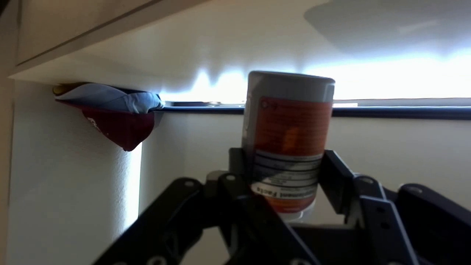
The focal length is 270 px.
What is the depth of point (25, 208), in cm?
70.8
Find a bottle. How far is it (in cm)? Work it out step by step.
Pixel: (290, 125)
Edges: (241, 141), (324, 151)
Span in the image = √((324 - 241)² + (151 - 141)²) = 84 px
Actual span ≈ 4.7 cm
Depth = focal length · actual span / span in the image = 270 · 4.7 / 84 = 15.1 cm
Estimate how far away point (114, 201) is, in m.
0.882
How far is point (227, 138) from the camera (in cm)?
68.0
